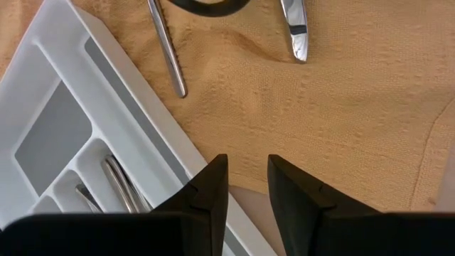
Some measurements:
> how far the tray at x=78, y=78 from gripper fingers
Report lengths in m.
0.225 metres.
